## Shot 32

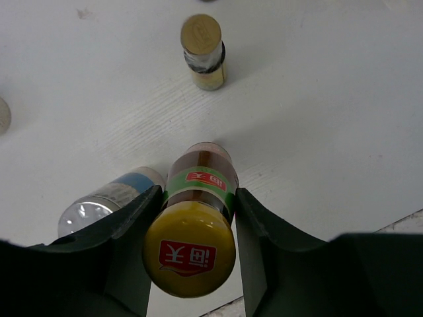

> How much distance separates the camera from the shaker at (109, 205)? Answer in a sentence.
The image puts the shaker at (109, 205) at a depth of 20.7 centimetres.
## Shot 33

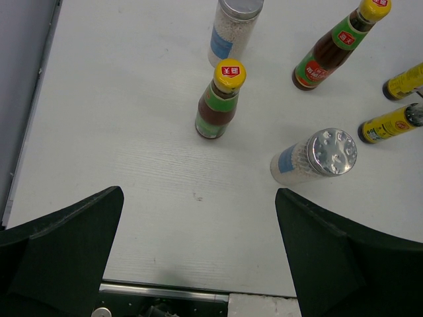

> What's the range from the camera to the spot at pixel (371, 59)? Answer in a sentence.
The distance from the camera to the spot at pixel (371, 59) is 49.6 centimetres.
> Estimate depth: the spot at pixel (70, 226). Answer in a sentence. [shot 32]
The spot at pixel (70, 226) appears at a camera distance of 20.7 centimetres.
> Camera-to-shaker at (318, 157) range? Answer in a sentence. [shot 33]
From where the picture was taken, the shaker at (318, 157) is about 29.6 centimetres away.
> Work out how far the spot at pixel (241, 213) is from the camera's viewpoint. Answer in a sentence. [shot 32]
From the lens, the spot at pixel (241, 213) is about 11.6 centimetres away.
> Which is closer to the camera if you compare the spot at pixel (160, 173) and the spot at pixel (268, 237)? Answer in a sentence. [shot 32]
When the spot at pixel (160, 173) and the spot at pixel (268, 237) are compared by distance to the camera, the closer is the spot at pixel (268, 237).
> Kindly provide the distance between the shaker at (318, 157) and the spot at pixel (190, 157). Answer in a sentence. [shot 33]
Taking depth into account, the shaker at (318, 157) and the spot at pixel (190, 157) are 20.6 centimetres apart.
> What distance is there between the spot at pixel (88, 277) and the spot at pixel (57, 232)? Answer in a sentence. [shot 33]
The segment joining the spot at pixel (88, 277) and the spot at pixel (57, 232) has a length of 3.4 centimetres.
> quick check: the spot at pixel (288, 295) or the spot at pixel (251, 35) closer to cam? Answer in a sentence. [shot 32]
Between the spot at pixel (288, 295) and the spot at pixel (251, 35), the one more in the foreground is the spot at pixel (288, 295).
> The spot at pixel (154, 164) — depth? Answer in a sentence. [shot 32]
The spot at pixel (154, 164) sits 34.6 centimetres from the camera.
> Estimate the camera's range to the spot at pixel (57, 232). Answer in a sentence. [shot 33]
The camera sees the spot at pixel (57, 232) at a depth of 8.4 centimetres.
